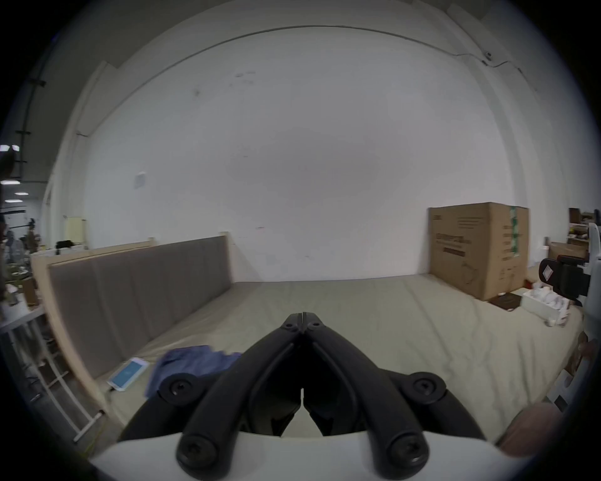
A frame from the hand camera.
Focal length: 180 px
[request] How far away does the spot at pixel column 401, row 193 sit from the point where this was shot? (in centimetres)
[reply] 105.9 centimetres
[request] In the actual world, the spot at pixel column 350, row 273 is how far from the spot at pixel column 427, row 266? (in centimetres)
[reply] 58.4 centimetres
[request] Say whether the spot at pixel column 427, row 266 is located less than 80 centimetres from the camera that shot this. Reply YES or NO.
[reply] NO
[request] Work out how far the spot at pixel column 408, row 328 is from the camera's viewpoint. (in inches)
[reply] 20.6 inches
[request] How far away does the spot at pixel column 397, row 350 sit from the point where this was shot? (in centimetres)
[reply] 42.4 centimetres
